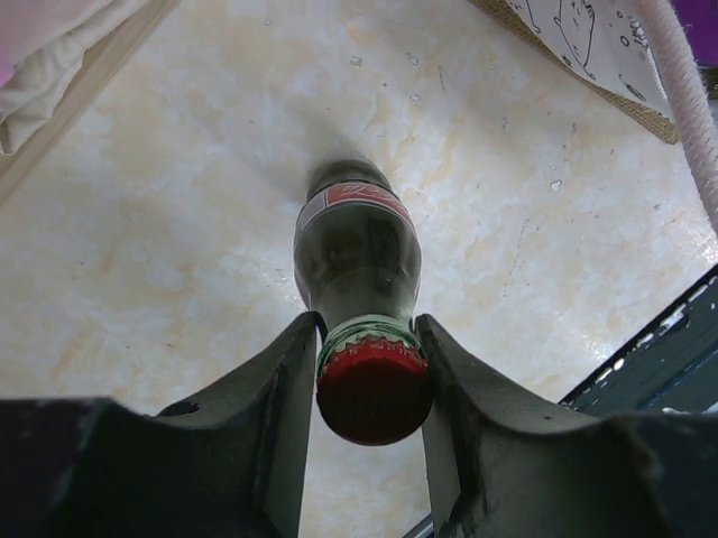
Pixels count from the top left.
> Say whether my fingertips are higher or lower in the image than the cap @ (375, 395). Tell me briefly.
In the image, the fingertips appear higher than the cap @ (375, 395).
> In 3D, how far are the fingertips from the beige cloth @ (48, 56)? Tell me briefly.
8.6 inches from the fingertips.
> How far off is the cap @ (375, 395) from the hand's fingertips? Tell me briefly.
About 1.6 inches.
